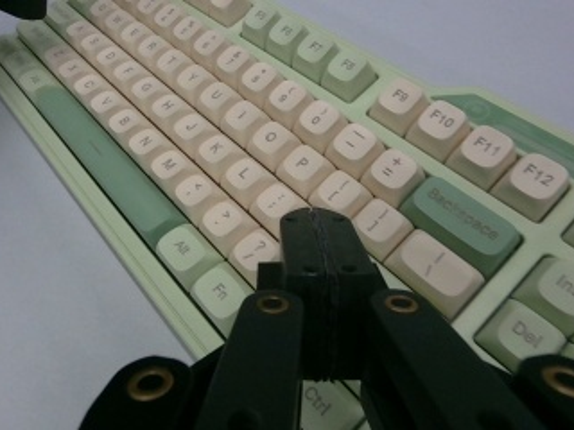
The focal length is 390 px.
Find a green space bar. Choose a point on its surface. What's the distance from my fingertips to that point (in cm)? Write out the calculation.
Where the fingertips would meet: at (307, 244), depth ≈ 11.2 cm
Green space bar: at (144, 205), depth ≈ 15.9 cm
Forward = object depth - fingertip depth = 15.9 - 11.2 = 4.7 cm
Right of the fingertips ≈ -6.3 cm
Down from the fingertips ≈ -1.3 cm
Straight-line distance = √(forward² + right² + down²) = √(4.7² + (-6.3)² + (-1.3)²) = 8.0 cm
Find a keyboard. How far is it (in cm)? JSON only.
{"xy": [212, 120], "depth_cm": 18.0}
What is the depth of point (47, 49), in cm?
22.1
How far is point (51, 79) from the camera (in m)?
0.21
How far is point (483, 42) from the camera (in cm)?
21.0
